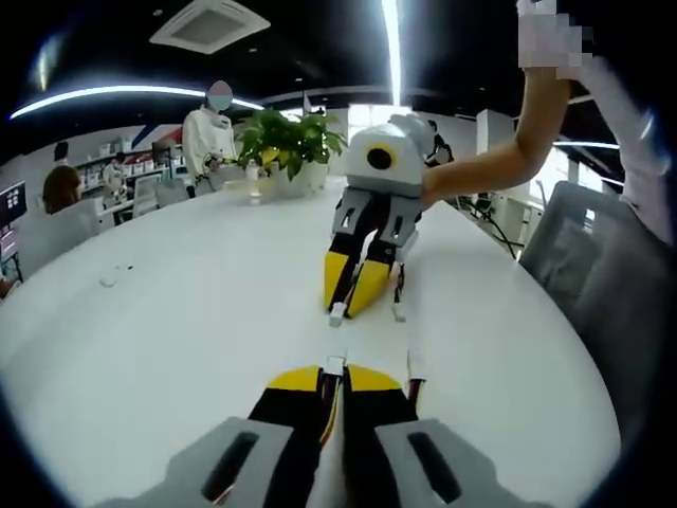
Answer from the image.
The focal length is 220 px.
camera depth of the spot at 400,345 (centimeters): 14.8
depth to the white table seen at 159,349 (centimeters): 12.3
distance from camera to the potted plant seen at 286,143 (centimeters): 59.4
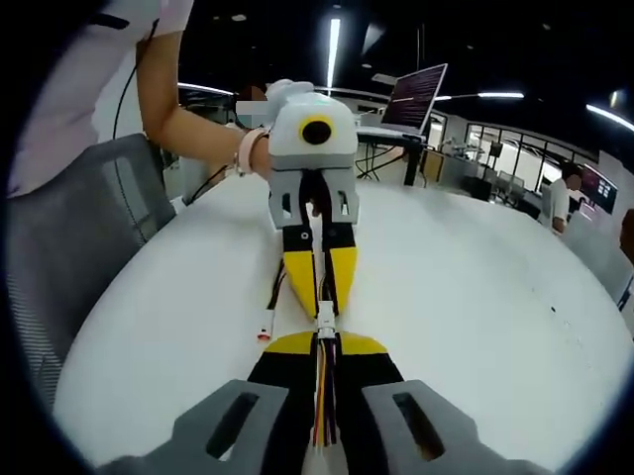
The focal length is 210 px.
camera depth of the white JST connectors seen at 325,319 (centimeters): 13.6
depth to the spot at 174,339 (centimeters): 12.1
distance from camera to the spot at 376,114 (centimeters): 533.8
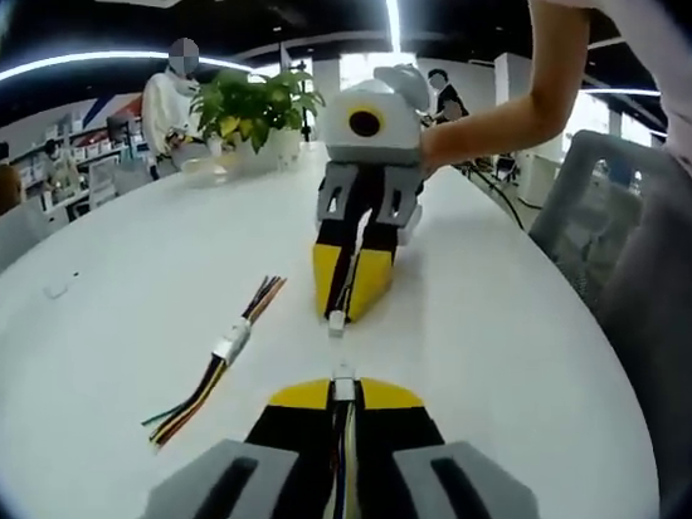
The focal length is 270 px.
camera depth of the round white table seen at 503,360 (centimeters): 13.3
depth to the potted plant seen at 251,109 (centimeters): 56.5
distance from camera to the spot at 380,116 (centimeters): 17.0
